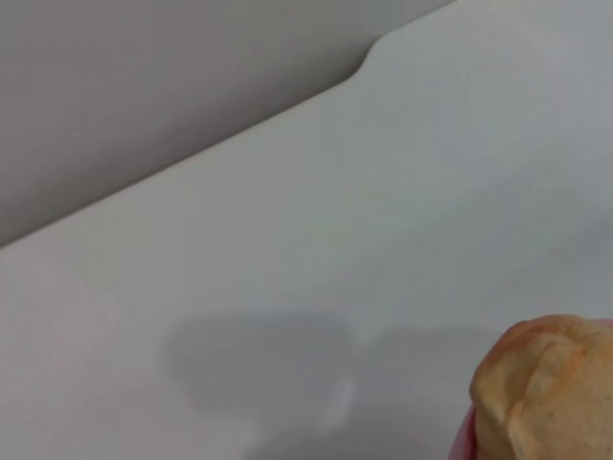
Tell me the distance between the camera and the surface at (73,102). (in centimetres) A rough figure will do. I'd estimate 35 cm.
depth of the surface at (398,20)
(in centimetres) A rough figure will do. About 48 cm.
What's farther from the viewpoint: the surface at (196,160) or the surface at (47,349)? The farther one is the surface at (196,160).
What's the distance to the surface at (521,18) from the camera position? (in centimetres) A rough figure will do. The depth is 49 cm.
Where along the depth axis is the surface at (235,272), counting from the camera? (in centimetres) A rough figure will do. It's roughly 36 cm from the lens.
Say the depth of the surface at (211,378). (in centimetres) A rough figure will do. Close to 32 cm.
